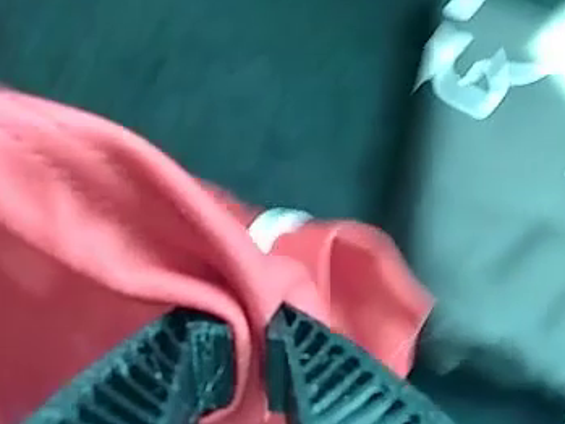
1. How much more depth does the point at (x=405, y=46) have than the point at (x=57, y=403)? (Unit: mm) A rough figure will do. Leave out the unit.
189
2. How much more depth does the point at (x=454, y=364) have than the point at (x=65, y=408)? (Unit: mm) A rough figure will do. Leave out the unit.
148
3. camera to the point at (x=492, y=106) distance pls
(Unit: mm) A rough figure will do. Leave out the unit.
267
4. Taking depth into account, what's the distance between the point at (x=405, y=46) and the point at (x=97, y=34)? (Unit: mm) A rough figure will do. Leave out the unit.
118
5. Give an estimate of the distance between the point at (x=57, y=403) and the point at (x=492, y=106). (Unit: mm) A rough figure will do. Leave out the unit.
210
